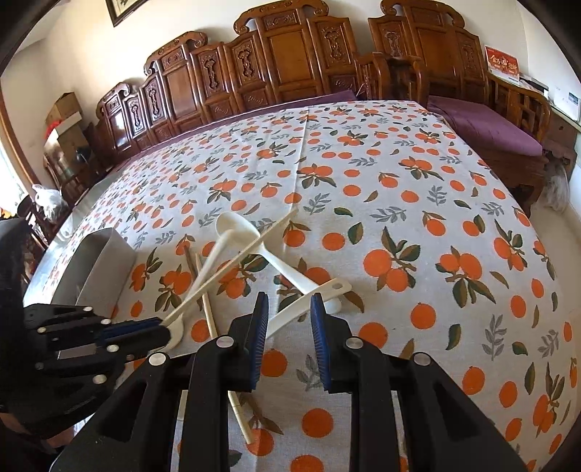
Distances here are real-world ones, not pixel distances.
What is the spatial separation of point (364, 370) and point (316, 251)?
0.140 metres

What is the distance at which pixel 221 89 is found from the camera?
1014 millimetres

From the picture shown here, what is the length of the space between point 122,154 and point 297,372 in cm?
203.4

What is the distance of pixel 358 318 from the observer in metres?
0.149

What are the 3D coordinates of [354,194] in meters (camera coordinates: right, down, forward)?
(0.073, -0.056, 0.236)

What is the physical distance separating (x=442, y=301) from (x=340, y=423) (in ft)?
0.373

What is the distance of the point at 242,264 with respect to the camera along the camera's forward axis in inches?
8.20

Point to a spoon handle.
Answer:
[309,298]

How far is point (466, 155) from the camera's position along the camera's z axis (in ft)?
0.807

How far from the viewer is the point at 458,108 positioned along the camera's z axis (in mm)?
599

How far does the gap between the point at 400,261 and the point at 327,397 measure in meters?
0.120

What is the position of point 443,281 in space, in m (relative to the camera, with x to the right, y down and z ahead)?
(0.123, 0.029, 0.147)

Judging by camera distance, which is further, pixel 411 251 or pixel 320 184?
pixel 320 184

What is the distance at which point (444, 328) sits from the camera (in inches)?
4.90

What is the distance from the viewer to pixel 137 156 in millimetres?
1229

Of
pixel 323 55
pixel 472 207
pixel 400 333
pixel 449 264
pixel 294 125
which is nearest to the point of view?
pixel 400 333

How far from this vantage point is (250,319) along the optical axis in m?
0.095
